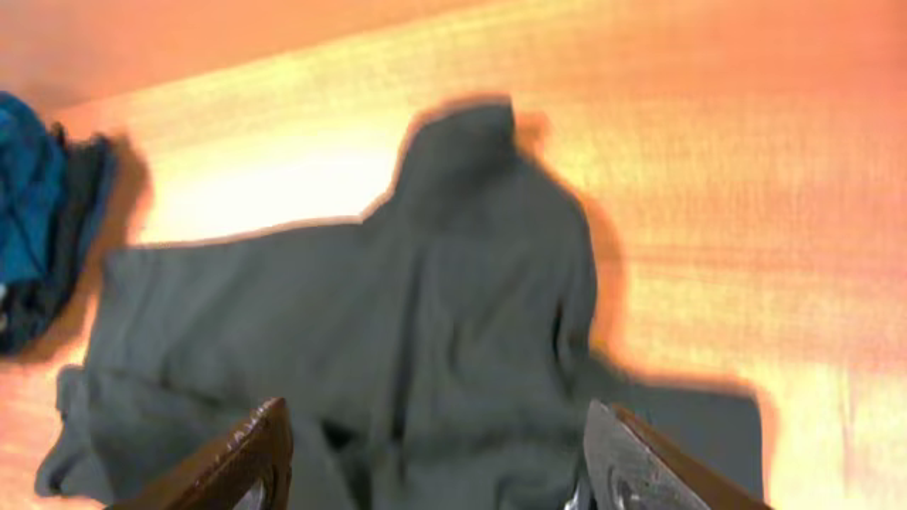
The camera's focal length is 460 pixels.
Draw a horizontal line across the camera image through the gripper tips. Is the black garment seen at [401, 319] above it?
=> yes
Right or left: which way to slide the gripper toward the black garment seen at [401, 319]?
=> left
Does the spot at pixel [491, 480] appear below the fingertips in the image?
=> yes
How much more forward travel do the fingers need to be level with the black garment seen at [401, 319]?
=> approximately 221 millimeters
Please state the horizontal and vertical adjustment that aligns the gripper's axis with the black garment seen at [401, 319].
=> 37 millimeters left; 117 millimeters down
